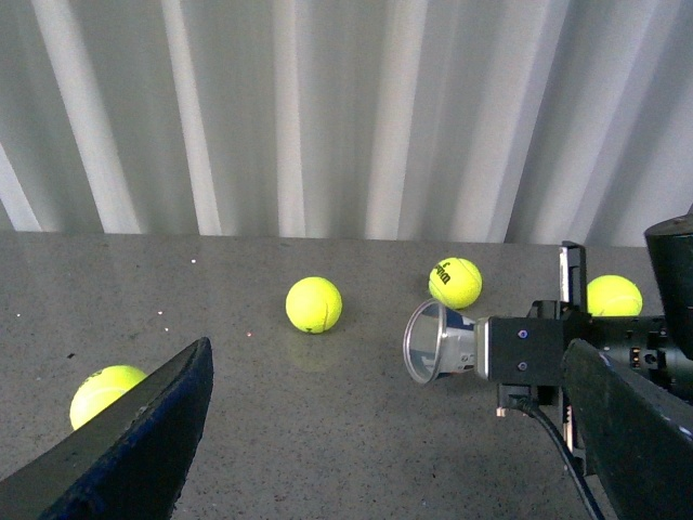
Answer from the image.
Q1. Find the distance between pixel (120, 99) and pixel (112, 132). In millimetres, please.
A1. 50 millimeters.

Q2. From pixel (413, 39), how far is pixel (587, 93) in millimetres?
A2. 275 millimeters.

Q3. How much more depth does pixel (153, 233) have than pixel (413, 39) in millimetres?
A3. 172 millimeters.

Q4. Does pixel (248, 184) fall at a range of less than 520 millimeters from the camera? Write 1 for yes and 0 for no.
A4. 0

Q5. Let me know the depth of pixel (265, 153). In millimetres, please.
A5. 668 millimeters.

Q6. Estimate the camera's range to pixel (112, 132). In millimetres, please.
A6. 633 millimeters.

